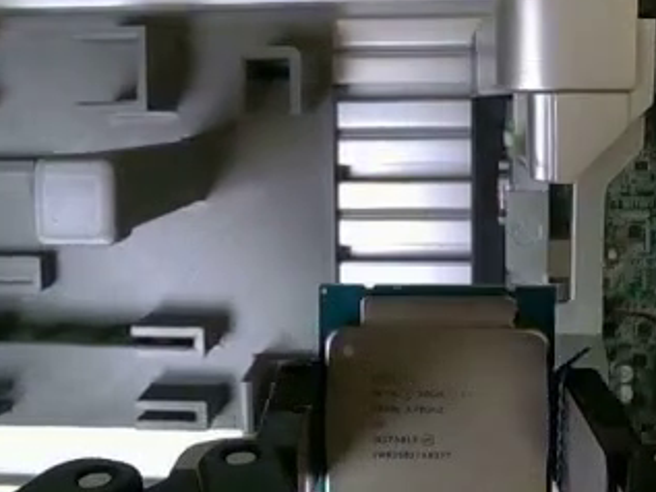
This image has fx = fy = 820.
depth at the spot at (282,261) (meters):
0.402
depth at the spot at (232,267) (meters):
0.405
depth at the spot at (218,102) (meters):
0.393
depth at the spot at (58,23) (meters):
0.398
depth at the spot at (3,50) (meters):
0.401
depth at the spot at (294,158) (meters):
0.393
